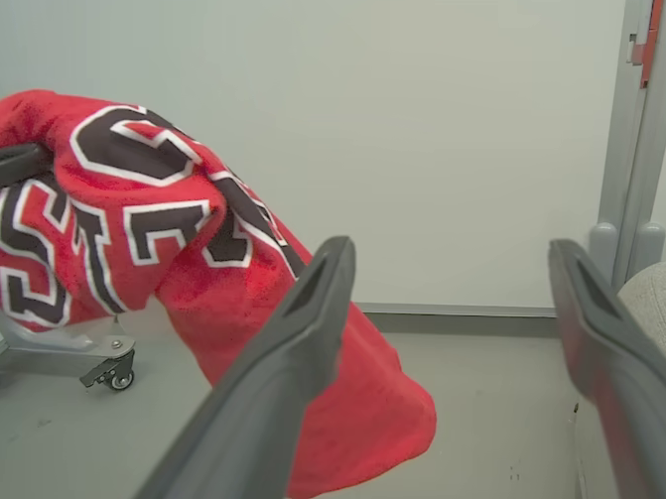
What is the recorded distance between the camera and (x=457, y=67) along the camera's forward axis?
1.969 ft

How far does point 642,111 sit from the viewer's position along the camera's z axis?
1.854ft

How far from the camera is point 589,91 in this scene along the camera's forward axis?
22.33 inches

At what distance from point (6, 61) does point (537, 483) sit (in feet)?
3.071

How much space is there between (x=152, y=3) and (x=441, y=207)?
1.567 ft

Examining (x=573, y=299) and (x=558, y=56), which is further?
(x=558, y=56)

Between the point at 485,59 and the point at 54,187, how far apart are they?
1.754 ft

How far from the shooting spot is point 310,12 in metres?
0.619

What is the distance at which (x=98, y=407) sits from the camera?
847 millimetres

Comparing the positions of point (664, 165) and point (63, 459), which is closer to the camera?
point (664, 165)

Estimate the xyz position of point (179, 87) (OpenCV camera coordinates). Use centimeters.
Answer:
(-21.3, -22.9, 72.2)

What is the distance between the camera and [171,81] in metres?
0.720

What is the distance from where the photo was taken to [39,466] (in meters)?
0.766

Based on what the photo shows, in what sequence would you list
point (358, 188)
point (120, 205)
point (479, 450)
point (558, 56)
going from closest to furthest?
1. point (120, 205)
2. point (558, 56)
3. point (479, 450)
4. point (358, 188)

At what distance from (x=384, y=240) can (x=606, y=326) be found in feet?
2.254

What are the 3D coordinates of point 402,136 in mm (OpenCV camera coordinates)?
(97, -158, 669)

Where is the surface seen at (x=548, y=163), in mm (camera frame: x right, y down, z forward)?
(297, -119, 628)

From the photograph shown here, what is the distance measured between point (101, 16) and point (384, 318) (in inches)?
25.09

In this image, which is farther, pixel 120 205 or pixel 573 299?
pixel 120 205

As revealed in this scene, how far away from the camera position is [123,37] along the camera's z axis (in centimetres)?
70.6

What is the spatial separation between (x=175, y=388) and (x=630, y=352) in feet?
2.815

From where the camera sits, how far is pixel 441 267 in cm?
76.0

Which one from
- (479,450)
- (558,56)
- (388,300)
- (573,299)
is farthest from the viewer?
(388,300)
